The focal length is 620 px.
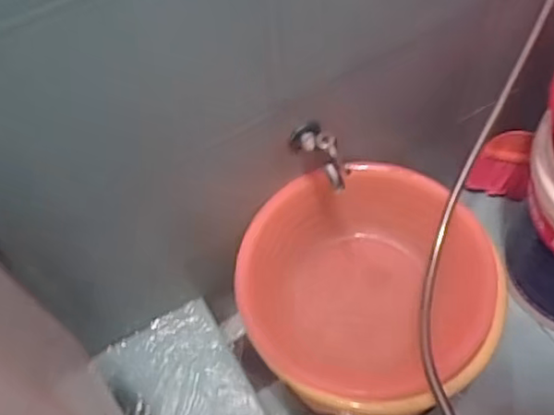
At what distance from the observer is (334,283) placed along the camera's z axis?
0.903 metres

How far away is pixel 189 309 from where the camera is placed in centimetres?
100.6

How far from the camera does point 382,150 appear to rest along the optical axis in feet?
3.472

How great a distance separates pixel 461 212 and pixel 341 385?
10.96 inches

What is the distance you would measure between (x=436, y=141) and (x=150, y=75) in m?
0.552

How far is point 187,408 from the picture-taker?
0.916 meters

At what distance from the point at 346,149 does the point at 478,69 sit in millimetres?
242

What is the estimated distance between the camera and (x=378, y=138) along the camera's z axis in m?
1.039

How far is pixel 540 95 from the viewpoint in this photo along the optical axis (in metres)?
1.033

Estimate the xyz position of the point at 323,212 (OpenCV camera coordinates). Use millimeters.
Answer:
(69, 8, 926)

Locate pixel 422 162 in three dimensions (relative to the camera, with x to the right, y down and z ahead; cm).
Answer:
(25.5, -7.8, 109.2)

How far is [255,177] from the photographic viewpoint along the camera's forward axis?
2.766 feet

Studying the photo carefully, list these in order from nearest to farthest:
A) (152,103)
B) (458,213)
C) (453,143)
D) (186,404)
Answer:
(152,103)
(458,213)
(186,404)
(453,143)

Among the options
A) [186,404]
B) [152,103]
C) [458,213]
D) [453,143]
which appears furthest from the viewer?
[453,143]

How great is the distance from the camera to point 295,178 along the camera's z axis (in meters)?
0.889

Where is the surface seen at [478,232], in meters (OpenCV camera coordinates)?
(0.257, 0.032, 0.790)

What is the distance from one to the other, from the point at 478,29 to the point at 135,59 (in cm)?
48.5

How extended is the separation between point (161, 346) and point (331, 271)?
288 mm

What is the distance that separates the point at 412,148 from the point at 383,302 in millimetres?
299

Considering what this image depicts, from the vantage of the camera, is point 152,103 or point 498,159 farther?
point 498,159

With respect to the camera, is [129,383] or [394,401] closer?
[394,401]

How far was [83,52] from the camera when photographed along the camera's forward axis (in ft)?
2.127
